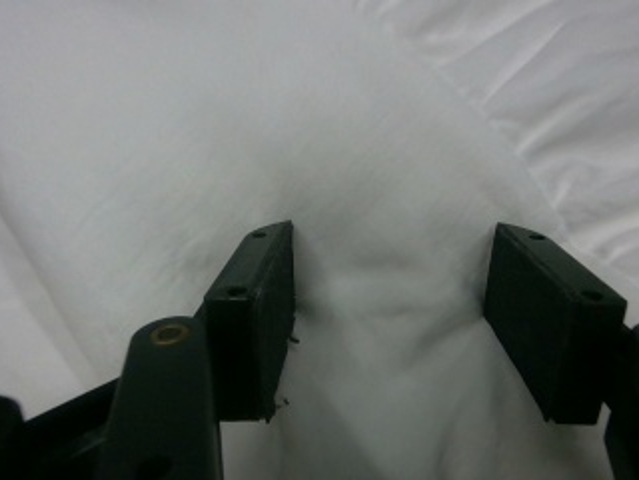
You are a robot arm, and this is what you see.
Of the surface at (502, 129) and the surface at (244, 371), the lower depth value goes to the surface at (244, 371).
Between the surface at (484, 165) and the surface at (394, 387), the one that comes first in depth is the surface at (394, 387).
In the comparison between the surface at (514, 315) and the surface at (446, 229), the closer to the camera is the surface at (514, 315).
